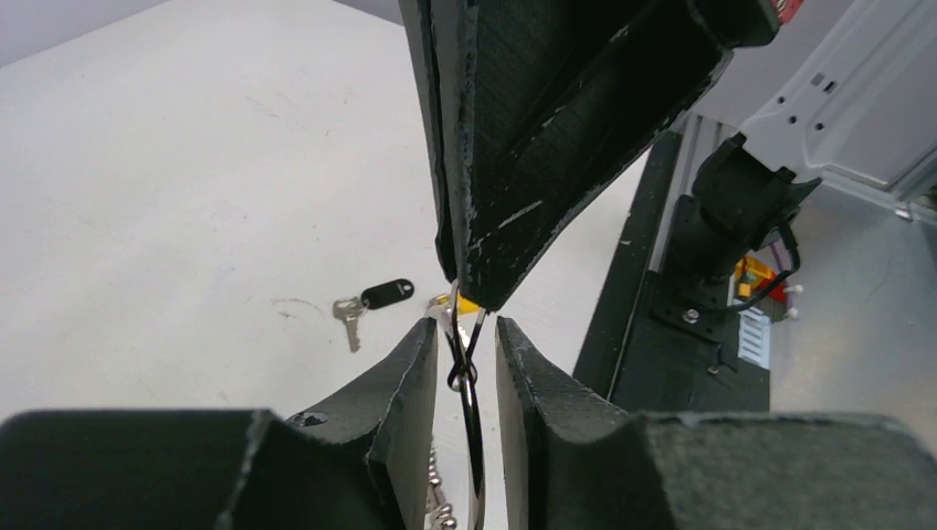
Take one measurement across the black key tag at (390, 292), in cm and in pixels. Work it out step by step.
Physical size ≈ 4.6 cm
Opposite edges: (362, 302), (412, 285)
Size in pixels = √((412 - 362)² + (302 - 285)²) = 53 px
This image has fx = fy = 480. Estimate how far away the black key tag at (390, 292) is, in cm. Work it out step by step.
Distance from the camera = focal length × physical size / size in pixels = 480 × 4.6 / 53 = 41.7 cm
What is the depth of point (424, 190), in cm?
51.2
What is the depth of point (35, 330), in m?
0.356
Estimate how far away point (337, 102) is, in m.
0.585
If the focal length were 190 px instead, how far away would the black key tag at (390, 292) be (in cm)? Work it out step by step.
Distance from the camera = focal length × physical size / size in pixels = 190 × 4.6 / 53 = 16.5 cm
